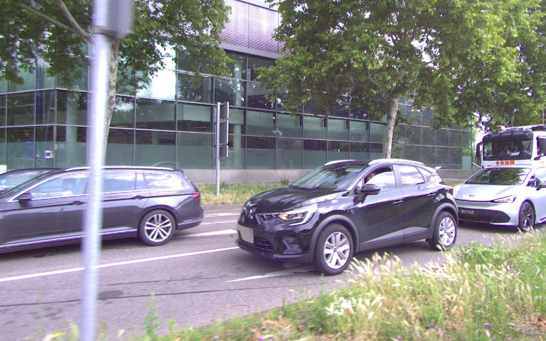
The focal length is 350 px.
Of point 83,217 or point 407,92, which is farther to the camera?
point 407,92

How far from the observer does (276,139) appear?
63901 mm

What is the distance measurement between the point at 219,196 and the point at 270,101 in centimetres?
2513

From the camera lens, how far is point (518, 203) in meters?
8.54

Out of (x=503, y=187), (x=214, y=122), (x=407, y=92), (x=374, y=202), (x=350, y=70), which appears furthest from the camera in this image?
(x=214, y=122)

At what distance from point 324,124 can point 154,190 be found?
36.3 meters

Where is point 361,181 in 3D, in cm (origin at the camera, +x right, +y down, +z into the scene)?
(56, 6, 220)

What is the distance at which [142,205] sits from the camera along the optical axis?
634 cm

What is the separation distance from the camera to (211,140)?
2684 inches

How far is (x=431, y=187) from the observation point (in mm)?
5736

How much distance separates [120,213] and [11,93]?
22.5 meters

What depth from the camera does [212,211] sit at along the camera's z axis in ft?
23.2

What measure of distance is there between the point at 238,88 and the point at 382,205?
31.3 m

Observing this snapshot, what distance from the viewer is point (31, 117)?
138 ft

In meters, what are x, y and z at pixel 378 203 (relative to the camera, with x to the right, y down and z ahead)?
(1.62, 0.48, 5.37)

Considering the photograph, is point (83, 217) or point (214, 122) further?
point (214, 122)

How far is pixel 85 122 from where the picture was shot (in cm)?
2007

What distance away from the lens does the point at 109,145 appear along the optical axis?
20.9m

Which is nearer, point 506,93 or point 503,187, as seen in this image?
point 503,187

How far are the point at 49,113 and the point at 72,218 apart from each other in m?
45.5

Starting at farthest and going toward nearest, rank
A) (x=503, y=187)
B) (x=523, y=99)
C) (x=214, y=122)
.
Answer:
(x=214, y=122), (x=523, y=99), (x=503, y=187)

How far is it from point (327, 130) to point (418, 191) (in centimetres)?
3784

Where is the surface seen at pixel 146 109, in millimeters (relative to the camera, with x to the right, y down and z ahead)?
(-4729, -2207, 12861)
